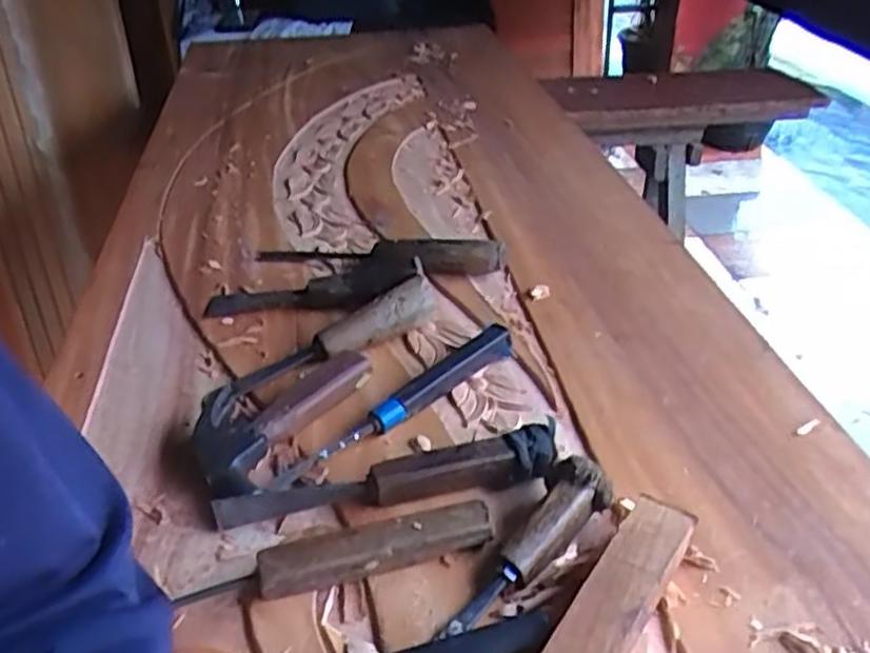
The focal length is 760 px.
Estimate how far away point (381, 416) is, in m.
0.559
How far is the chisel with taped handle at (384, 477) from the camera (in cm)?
49.7
